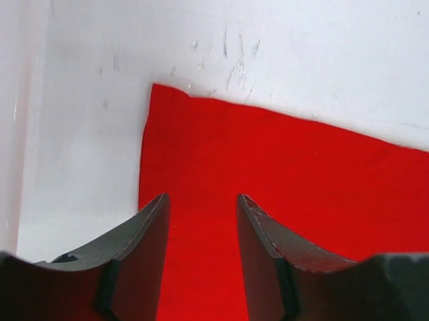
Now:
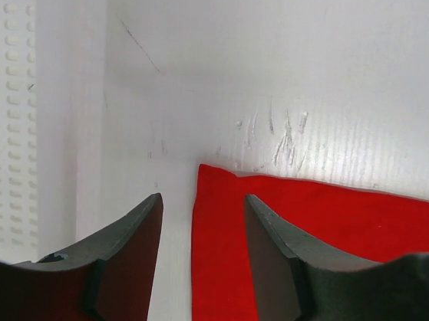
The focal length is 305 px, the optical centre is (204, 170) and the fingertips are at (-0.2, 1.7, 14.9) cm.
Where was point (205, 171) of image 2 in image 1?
[158, 91]
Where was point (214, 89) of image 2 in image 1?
[171, 6]
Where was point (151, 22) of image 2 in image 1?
out of view
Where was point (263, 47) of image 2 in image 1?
out of view
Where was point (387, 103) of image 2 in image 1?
[329, 38]
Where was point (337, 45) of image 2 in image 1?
out of view
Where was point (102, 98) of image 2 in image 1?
[50, 4]
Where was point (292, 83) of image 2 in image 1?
[247, 10]
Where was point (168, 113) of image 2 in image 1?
[122, 27]
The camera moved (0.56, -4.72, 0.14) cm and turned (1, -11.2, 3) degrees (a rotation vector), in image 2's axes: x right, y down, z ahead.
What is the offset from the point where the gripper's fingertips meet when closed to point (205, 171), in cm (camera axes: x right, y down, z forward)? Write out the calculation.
Same point in image 1: (158, 91)
Lens distortion: small
Corrected for the turn = (158, 91) rotated by (-1, 11.2, -3) degrees = (214, 98)
Shift in y = 98 − 171 = -73 px
Pixels from centre = 98 − 170 = -72 px
Depth = (focal length × move down − pixels from centre × move ahead) / shift = (305 × (-4.72) − (-72) × 0.14) / (-73) = (-1439.6 − (-10.08)) / (-73) = -1429.52 / (-73) = 19.6 cm
Right of the camera = (x − centre x) × depth / focal length = (205 − 204) × 19.6 / 305 = 0.1 cm
Down from the camera = (y − centre y) × depth / focal length = (171 − 170) × 19.6 / 305 = 0.1 cm
Offset = (right, down, depth) − fingertips = (0.1, 0.1, 19.6) − (-0.2, 1.7, 14.9) = (0.3, -1.6, 4.7) cm
If I closed now, would that point be between the fingertips? no
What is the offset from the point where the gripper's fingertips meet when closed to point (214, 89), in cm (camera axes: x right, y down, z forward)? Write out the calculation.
Same point in image 1: (171, 6)
Lens distortion: small
Corrected for the turn = (171, 6) rotated by (-1, 11.2, -3) degrees = (223, 14)
Shift in y = 14 − 89 = -75 px
Pixels from centre = 14 − 170 = -156 px
Depth = (focal length × move down − pixels from centre × move ahead) / shift = (305 × (-4.72) − (-156) × 0.14) / (-75) = (-1439.6 − (-21.84)) / (-75) = -1417.76 / (-75) = 18.9 cm
Right of the camera = (x − centre x) × depth / focal length = (214 − 204) × 18.9 / 305 = 0.6 cm
Down from the camera = (y − centre y) × depth / focal length = (89 − 170) × 18.9 / 305 = -5.0 cm
Offset = (right, down, depth) − fingertips = (0.6, -5.0, 18.9) − (-0.2, 1.7, 14.9) = (0.8, -6.7, 4.0) cm
If I closed now, would that point be between the fingertips? no
